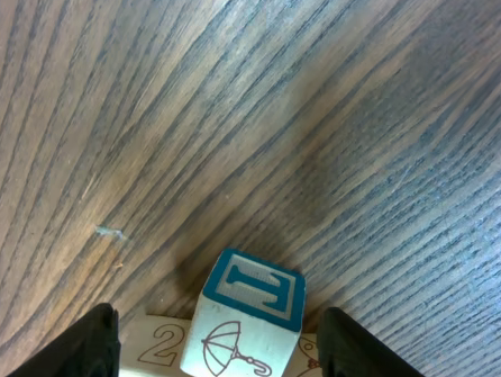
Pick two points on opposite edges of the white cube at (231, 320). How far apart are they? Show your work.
Real size ~ 2.9 cm
Endpoints: (197, 307), (294, 344)
Size in pixels = sqrt((294 - 197)**2 + (344 - 307)**2) = 104 px
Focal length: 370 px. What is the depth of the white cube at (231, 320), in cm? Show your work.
Depth = focal length * real size / size in pixels = 370 * 2.9 / 104 = 10.3 cm
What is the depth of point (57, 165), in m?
0.136
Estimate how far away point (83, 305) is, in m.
0.156
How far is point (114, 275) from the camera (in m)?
0.146
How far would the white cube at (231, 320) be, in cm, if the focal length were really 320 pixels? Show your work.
Depth = focal length * real size / size in pixels = 320 * 2.9 / 104 = 8.9 cm
